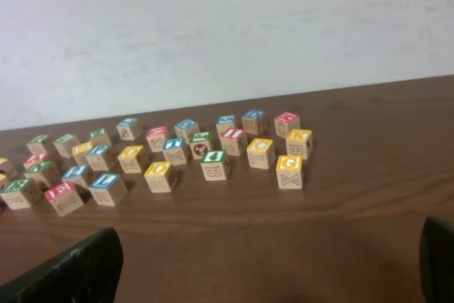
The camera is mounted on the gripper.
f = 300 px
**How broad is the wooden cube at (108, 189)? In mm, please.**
Just about 44 mm.

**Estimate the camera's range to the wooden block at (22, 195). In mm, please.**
The camera is 397 mm from the wooden block at (22, 195).

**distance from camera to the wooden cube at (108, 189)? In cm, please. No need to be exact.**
About 37 cm from the camera.

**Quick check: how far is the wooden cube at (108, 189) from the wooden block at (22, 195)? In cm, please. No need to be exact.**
It comes to 14 cm.

